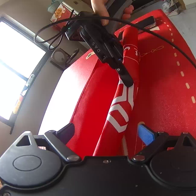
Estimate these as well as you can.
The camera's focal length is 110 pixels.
Say the depth of the red printed worktop located at (x=174, y=93). Roughly is fine. Spell it out.
Answer: fifteen centimetres
Is it the case that the red shopping bag located at (x=118, y=120) lies farther from the camera than the spot at (x=111, y=36)?
Answer: no
Depth estimate for the spot at (x=138, y=163), please. Roughly is fine. Spell it out.
Answer: five centimetres
Between the spot at (x=127, y=8) and the spot at (x=65, y=93), what's closest to the camera?
Answer: the spot at (x=127, y=8)
